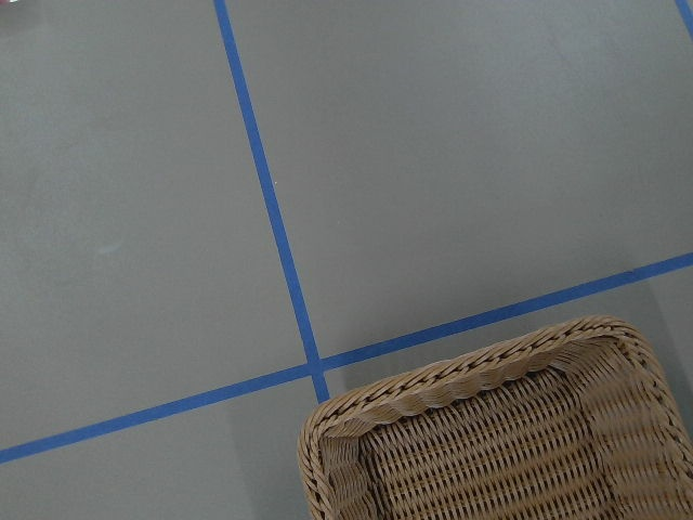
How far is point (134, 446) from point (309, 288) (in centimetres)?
18.6

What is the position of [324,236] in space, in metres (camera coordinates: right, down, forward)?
(-0.019, -0.021, 0.423)

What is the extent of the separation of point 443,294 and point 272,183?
173mm

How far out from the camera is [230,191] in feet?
1.420

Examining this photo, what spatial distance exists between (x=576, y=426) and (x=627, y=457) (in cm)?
3.7

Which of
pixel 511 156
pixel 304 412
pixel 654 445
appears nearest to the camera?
pixel 654 445

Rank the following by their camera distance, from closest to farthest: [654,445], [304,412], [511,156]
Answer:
[654,445]
[304,412]
[511,156]

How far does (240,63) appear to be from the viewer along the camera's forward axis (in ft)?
1.487

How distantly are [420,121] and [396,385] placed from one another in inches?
9.12

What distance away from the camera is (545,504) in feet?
1.197

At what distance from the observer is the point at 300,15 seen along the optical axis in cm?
45.9

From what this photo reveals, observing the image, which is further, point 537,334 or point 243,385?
point 243,385

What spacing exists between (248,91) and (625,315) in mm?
371

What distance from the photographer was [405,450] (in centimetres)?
37.6

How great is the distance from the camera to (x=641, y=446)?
0.341m

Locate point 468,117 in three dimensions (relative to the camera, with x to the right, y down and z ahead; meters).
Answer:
(0.106, -0.126, 0.438)

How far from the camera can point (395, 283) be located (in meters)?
0.415

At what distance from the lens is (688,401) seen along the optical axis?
39.2 cm

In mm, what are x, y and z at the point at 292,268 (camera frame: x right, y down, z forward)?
(-45, 5, 420)

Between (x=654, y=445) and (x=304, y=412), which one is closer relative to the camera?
(x=654, y=445)

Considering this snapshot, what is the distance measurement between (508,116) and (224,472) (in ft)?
1.239

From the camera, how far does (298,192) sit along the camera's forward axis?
1.414ft
